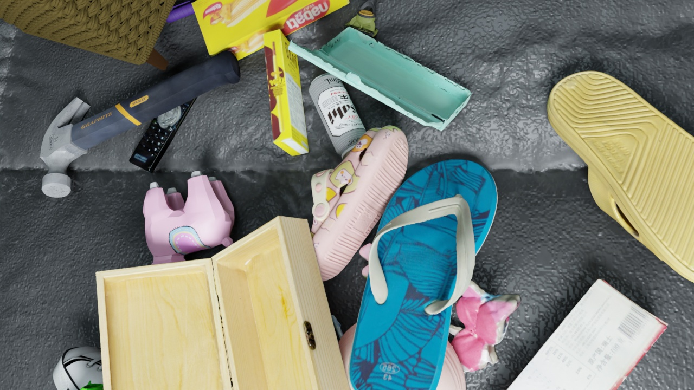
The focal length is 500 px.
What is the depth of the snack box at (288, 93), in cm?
63.1
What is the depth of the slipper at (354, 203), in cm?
57.4
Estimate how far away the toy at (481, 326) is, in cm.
52.7
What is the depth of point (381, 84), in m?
0.55
